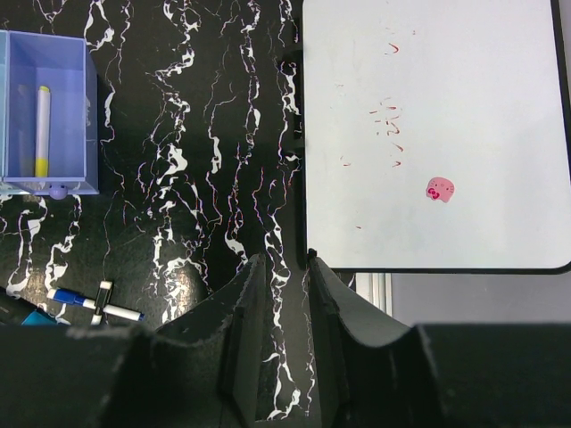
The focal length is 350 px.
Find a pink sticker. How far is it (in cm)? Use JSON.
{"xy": [441, 187], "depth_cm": 37.3}
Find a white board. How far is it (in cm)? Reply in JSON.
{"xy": [449, 80], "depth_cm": 37.7}
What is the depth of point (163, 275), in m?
0.453
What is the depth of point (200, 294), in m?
0.461
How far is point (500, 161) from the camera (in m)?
0.339
